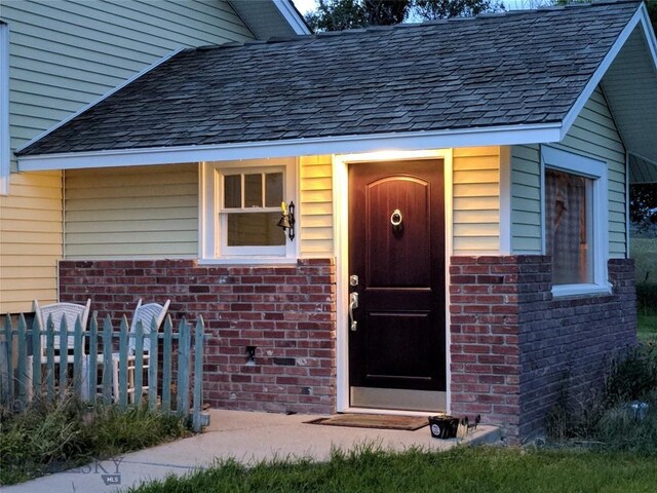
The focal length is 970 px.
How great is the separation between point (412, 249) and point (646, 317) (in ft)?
61.1

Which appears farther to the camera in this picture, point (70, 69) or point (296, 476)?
point (70, 69)

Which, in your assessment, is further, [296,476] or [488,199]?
[488,199]

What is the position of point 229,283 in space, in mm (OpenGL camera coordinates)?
(-979, -370, -9594)

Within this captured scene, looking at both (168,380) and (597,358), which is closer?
(168,380)

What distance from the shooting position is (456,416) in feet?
27.9

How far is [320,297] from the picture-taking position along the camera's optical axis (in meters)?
9.15

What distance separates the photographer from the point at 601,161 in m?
11.1

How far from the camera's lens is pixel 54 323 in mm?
10297

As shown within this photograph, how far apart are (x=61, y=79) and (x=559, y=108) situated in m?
5.66

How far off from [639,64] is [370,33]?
9.83 feet

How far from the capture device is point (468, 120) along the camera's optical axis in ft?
26.2

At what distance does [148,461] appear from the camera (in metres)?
7.13

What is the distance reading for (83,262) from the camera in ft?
34.2

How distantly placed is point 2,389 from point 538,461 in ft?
15.7

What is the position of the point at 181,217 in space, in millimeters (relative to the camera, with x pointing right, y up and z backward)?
(-1505, 299, -9914)

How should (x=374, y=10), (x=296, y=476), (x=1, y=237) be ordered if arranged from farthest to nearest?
1. (x=374, y=10)
2. (x=1, y=237)
3. (x=296, y=476)

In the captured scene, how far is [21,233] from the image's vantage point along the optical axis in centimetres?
1008

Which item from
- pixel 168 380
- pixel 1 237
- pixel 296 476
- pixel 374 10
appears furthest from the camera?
pixel 374 10

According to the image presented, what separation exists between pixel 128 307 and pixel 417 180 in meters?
3.36

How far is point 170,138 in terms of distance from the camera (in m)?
9.32

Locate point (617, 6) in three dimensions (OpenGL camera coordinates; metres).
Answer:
(2.98, 2.47, -10.00)

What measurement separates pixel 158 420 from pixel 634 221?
25745 mm
